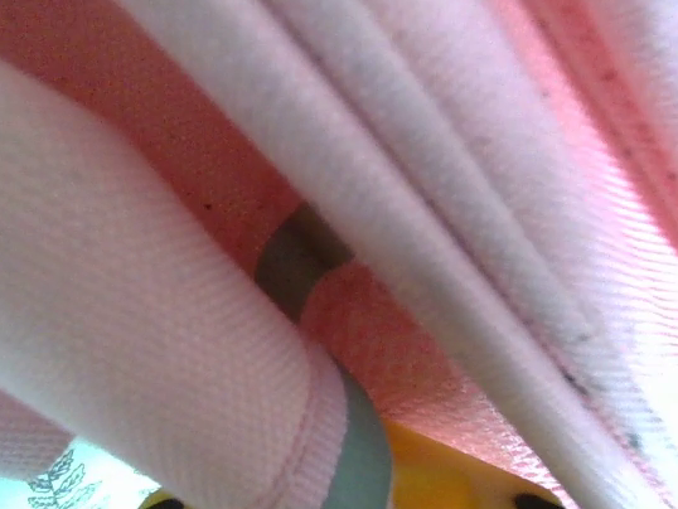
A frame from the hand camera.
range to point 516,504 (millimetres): 60
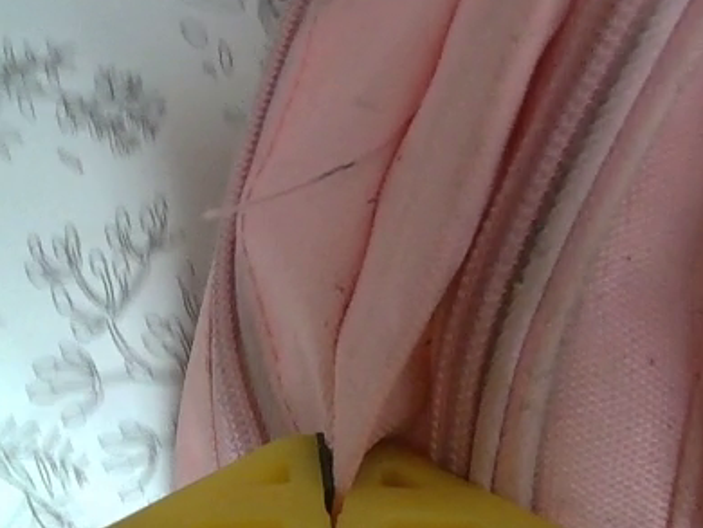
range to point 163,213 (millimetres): 161
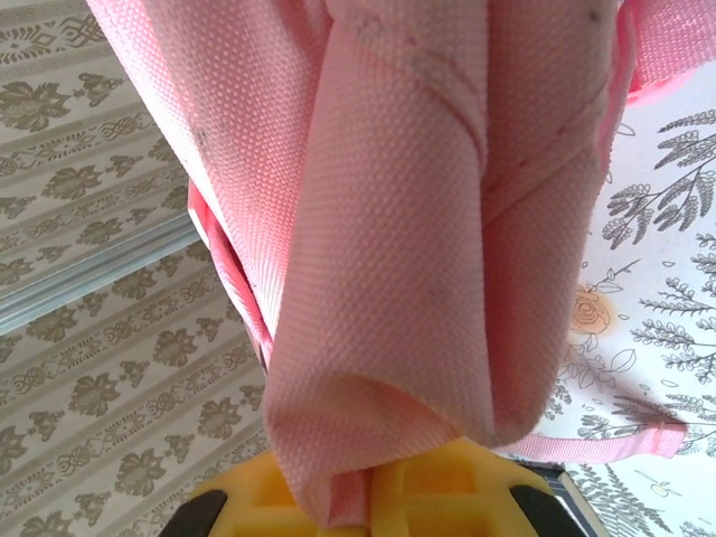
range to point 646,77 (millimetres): 137
